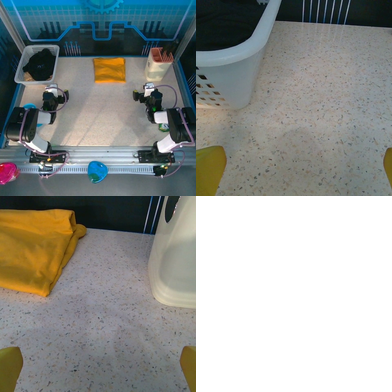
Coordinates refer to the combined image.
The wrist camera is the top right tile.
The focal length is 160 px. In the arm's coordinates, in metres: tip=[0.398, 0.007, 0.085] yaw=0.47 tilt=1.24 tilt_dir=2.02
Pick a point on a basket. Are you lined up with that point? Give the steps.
Basket: at (232, 55)
Where the gripper would land if it went straight down: (298, 190)
Offset right in the picture ≈ -0.051 m
Offset up in the picture ≈ 0.053 m
Picture right, in the arm's axes = (cos(yaw), sin(yaw)) = (cos(0.47), sin(0.47)) = (0.892, 0.453)
Picture up, in the arm's axes = (-sin(yaw), cos(yaw)) = (-0.453, 0.892)
Move = offset right × picture right + offset up × picture up = -0.051 × (0.892, 0.453) + 0.053 × (-0.453, 0.892) = (-0.070, 0.024) m
Target = tip + move = (0.398, 0.007) + (-0.070, 0.024) = (0.328, 0.031) m
Length of the move = √((-0.070)² + 0.024²) = 0.074 m
Lined up (within 0.02 m)? 0.074 ≥ 0.02, so no
